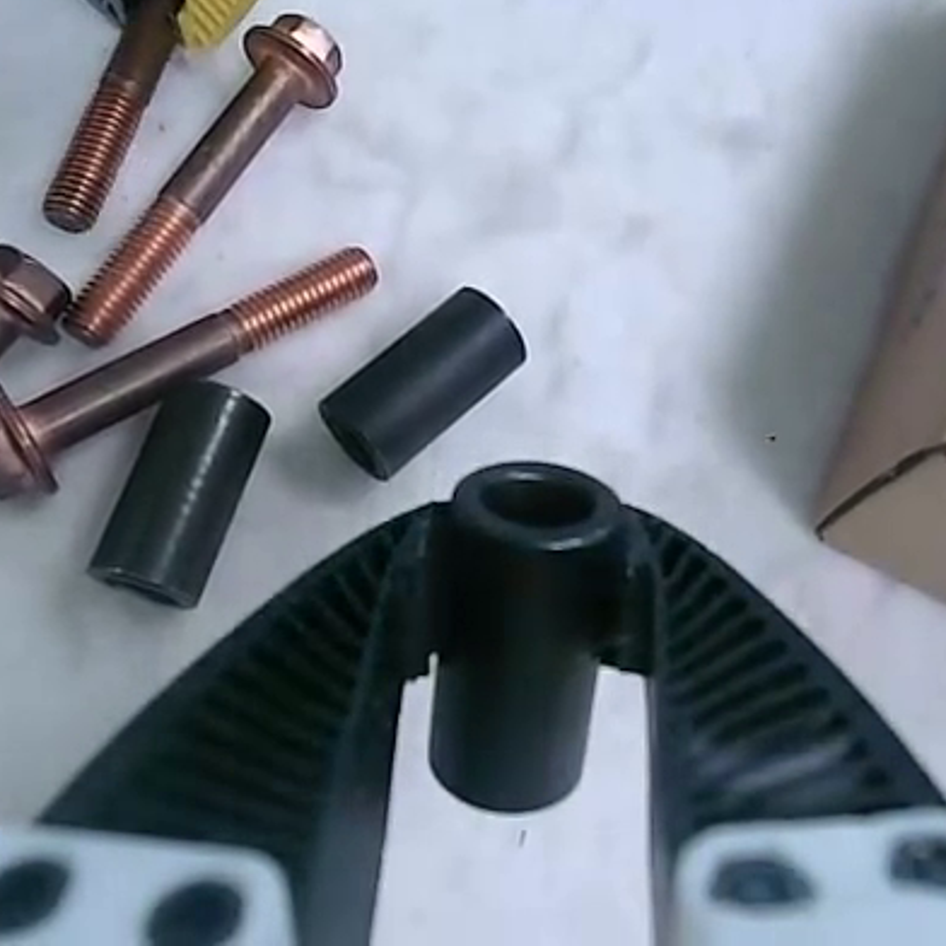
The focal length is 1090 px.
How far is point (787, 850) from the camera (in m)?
0.08
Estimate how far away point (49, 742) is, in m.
0.17
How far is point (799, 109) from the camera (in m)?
0.24
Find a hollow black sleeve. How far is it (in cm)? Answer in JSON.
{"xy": [524, 657], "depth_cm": 12.1}
